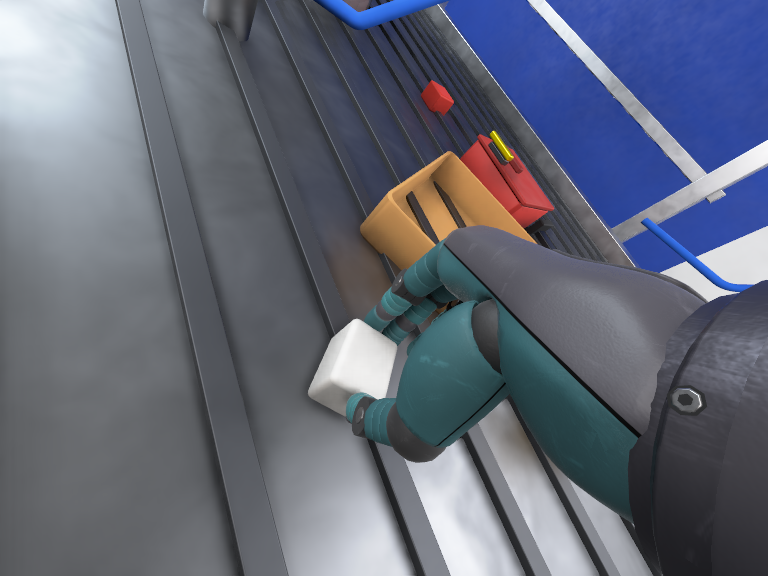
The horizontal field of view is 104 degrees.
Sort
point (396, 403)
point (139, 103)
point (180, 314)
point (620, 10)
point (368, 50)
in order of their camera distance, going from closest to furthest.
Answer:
point (396, 403) → point (180, 314) → point (139, 103) → point (368, 50) → point (620, 10)

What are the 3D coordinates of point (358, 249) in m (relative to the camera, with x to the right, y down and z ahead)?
(-0.023, -0.034, 0.266)

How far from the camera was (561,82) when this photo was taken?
6.481ft

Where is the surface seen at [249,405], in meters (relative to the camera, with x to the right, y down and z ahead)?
(-0.071, 0.062, 0.157)

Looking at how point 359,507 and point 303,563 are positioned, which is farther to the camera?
point 359,507

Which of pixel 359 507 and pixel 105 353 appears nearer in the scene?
pixel 105 353

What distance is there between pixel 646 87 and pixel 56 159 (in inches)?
97.98

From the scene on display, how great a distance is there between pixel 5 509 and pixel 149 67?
269 mm

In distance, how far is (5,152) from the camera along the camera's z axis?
15.0 centimetres

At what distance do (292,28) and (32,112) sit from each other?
36.1 centimetres

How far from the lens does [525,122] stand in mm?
929

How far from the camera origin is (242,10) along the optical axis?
297mm

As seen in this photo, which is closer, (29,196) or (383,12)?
(29,196)

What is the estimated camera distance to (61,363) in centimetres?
12.5

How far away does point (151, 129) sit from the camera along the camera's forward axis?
19.5 centimetres

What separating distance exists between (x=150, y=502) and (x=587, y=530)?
0.312 meters

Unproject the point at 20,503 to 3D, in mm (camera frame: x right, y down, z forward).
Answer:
(-125, 74, 103)

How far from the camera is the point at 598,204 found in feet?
6.219

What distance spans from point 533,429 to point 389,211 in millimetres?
206

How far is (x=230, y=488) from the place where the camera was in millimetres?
130

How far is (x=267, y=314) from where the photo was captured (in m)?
0.187

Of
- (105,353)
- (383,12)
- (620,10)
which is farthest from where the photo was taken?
(620,10)

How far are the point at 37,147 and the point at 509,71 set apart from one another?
9.139 feet
